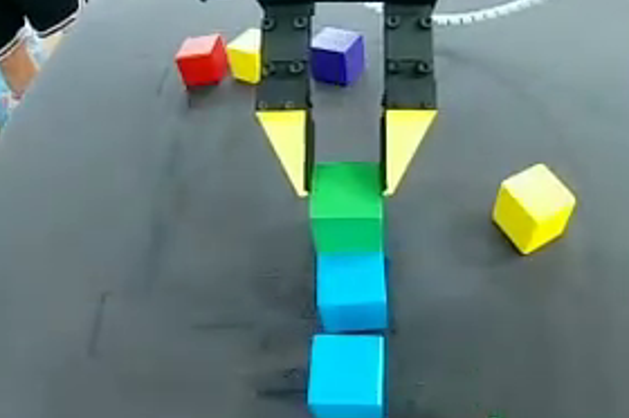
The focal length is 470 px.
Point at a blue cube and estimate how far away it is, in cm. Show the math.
Position in the image: (347, 365)
Opposite edges: (308, 378), (383, 378)
Span in pixels = 383 - 308 = 75 px
True span ≈ 3.0 cm
Distance from the camera = focal length * true span / span in pixels = 470 * 3.0 / 75 = 18.8 cm
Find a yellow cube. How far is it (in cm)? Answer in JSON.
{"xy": [538, 203], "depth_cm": 22.4}
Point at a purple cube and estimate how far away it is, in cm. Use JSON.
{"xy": [338, 50], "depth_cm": 30.0}
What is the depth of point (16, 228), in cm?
28.4
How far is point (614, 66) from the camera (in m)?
0.33
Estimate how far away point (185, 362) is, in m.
0.23
